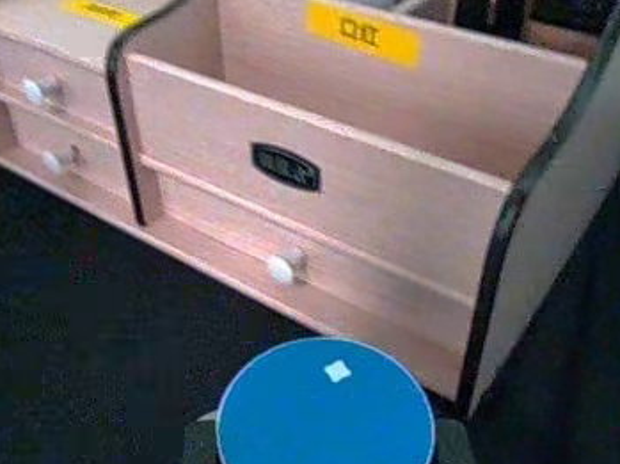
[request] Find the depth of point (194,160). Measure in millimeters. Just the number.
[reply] 279
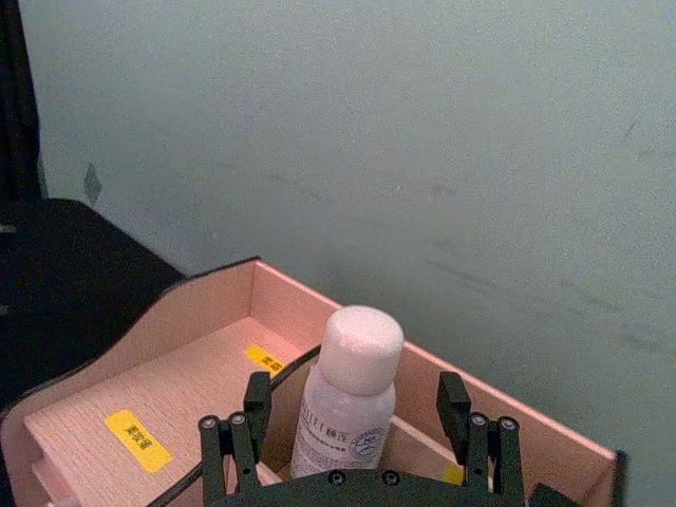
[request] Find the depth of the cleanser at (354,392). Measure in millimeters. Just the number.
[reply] 178
